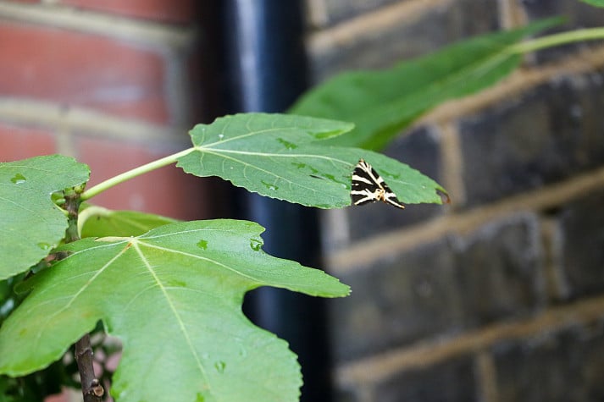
Can you measure the green stem at x=582, y=36 to pixel x=262, y=121?
(A) 131.6 cm
(B) 62.7 cm
(C) 14.2 cm
(D) 29.9 cm
(D) 29.9 cm
If you stretched a string from the dark grey brick at x=441, y=289 straight to the green leaf at x=411, y=85, how long would it be?
(A) 68.7 cm
(B) 28.1 cm
(C) 43.9 cm
(D) 107.4 cm
(B) 28.1 cm
what depth is the green leaf at x=411, y=85 at
(A) 45.2 cm
(B) 274.6 cm
(C) 150.5 cm
(D) 82.5 cm
(D) 82.5 cm
Depth of the moth at x=370, y=186 from the viewer?
(A) 12.1 cm
(B) 26.2 cm
(C) 5.6 cm
(D) 56.8 cm
(D) 56.8 cm
Could you estimate how far the green stem at x=582, y=36 is from the camera?
(A) 49.9 cm
(B) 31.6 cm
(C) 78.8 cm
(D) 124.6 cm
(C) 78.8 cm
How far is the moth at x=370, y=186 located from pixel x=351, y=224?
(A) 53.1 cm
(B) 24.5 cm
(C) 115.4 cm
(A) 53.1 cm
What's the distance from my viewpoint to the dark grey brick at x=441, y=289?
(A) 61.5 cm
(B) 105.6 cm
(B) 105.6 cm
From where the camera stands, is pixel x=262, y=121 or pixel x=351, y=224 closer?
(A) pixel x=351, y=224
(B) pixel x=262, y=121
(B) pixel x=262, y=121
